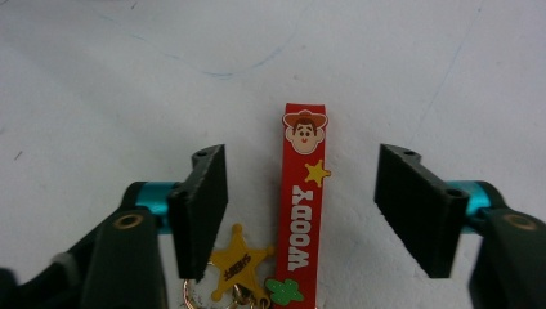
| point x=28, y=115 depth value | 12.7 cm |
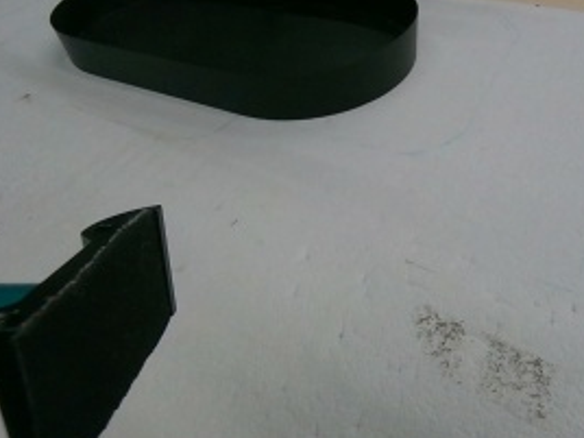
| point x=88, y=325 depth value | 6.9 cm |
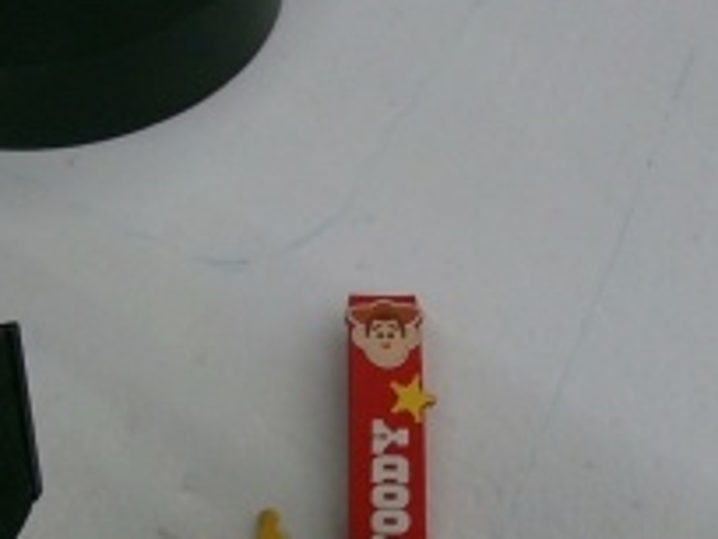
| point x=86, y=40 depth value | 24.1 cm |
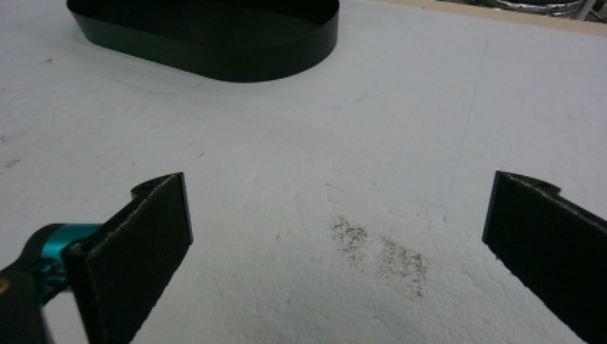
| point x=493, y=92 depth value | 23.1 cm |
